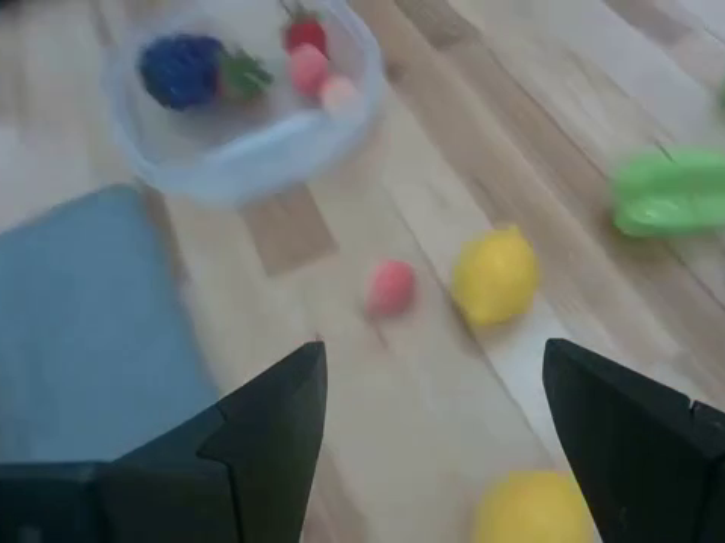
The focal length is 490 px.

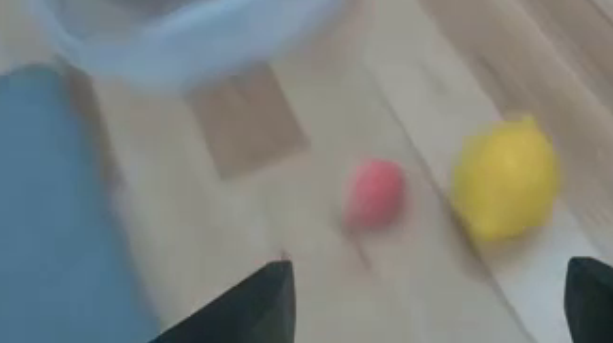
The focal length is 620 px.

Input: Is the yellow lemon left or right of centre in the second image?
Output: Right
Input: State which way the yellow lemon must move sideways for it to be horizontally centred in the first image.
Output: Left
